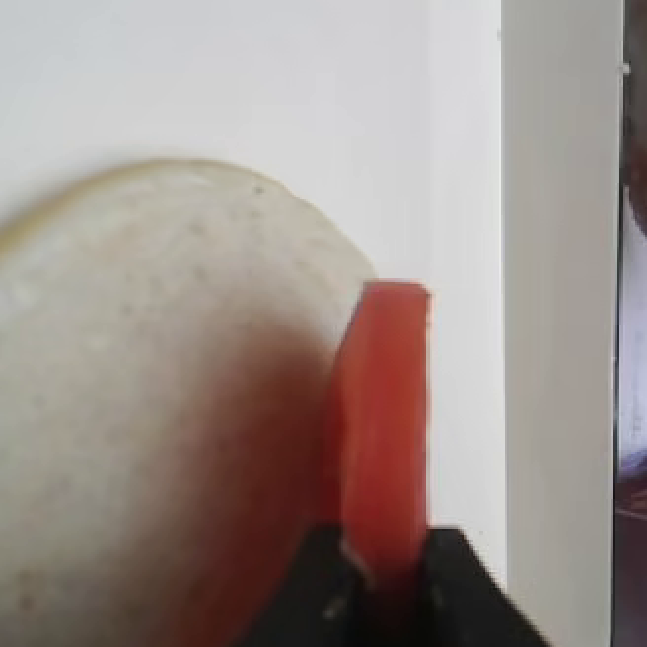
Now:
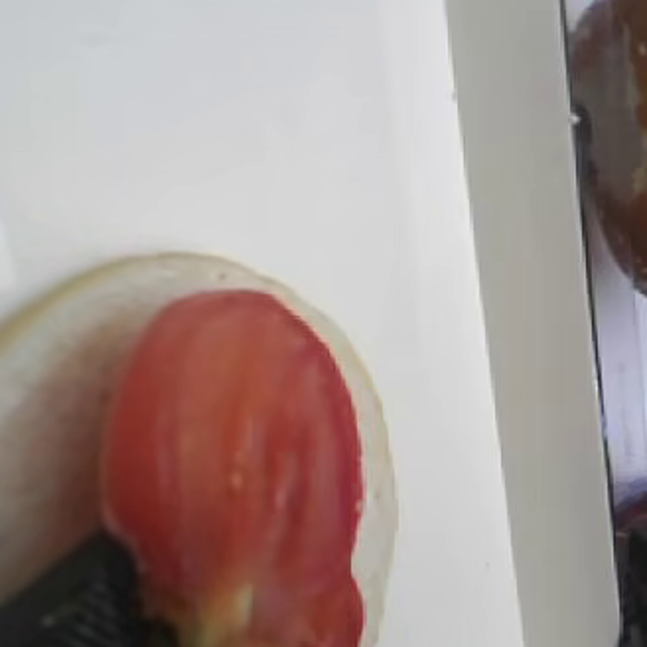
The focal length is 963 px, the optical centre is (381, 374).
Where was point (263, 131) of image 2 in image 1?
[306, 38]
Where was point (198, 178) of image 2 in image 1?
[235, 80]
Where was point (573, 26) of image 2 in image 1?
out of view
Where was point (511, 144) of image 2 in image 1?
[555, 89]
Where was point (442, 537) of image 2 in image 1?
[442, 496]
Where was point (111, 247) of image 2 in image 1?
[138, 143]
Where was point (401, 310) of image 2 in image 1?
[425, 253]
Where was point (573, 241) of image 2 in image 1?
[608, 198]
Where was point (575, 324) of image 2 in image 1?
[600, 286]
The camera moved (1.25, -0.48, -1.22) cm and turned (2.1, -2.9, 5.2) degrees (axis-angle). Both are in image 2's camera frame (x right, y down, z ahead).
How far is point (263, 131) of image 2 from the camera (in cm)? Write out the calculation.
Match in image 1: (306, 38)
Lens distortion: small
With the camera's turn undone = (306, 38) rotated by (-2.1, 2.9, -5.2) degrees = (327, 84)
Disparity in x = 327 - 263 = 64 px
Pixels from centre = 327 - 381 = -54 px
Depth = (focal length × move right - pixels from centre × move ahead) / disparity = (963 × 1.25 - (-54) × (-1.22)) / 64 = (1203.75 - 65.88) / 64 = 1137.87 / 64 = 17.8 cm
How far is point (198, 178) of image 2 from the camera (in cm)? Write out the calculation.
Match in image 1: (235, 80)
Lens distortion: small
With the camera's turn undone = (235, 80) rotated by (-2.1, 2.9, -5.2) degrees = (262, 132)
Disparity in x = 262 - 198 = 64 px
Pixels from centre = 262 - 381 = -119 px
Depth = (focal length × move right - pixels from centre × move ahead) / disparity = (963 × 1.25 - (-119) × (-1.22)) / 64 = (1203.75 - 145.18) / 64 = 1058.57 / 64 = 16.5 cm
